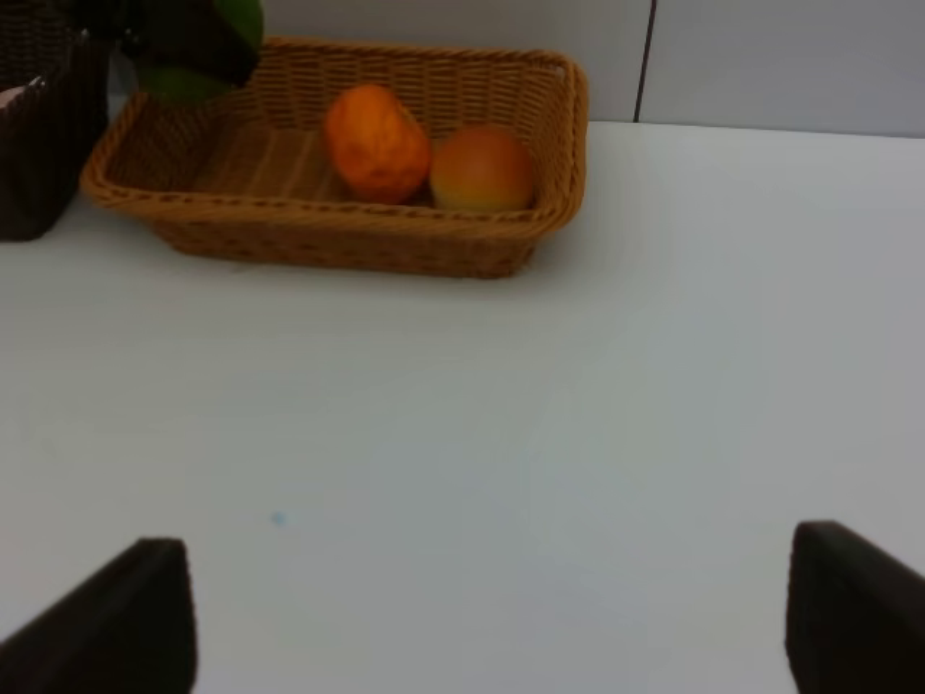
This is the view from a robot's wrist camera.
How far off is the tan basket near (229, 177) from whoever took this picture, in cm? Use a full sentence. From the lens, the tan basket near (229, 177) is about 56.5 centimetres away.
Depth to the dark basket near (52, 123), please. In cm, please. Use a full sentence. The camera is separated from the dark basket near (52, 123) by 51.3 centimetres.
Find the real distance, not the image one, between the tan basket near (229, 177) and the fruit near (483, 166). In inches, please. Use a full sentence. Measured in 3D, the distance from the tan basket near (229, 177) to the fruit near (483, 166) is 7.0 inches.
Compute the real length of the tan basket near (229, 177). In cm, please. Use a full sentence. End to end, the tan basket near (229, 177) spans about 27.3 centimetres.
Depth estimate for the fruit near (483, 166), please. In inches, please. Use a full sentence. Along the camera's viewing axis, the fruit near (483, 166) is 19.3 inches out.
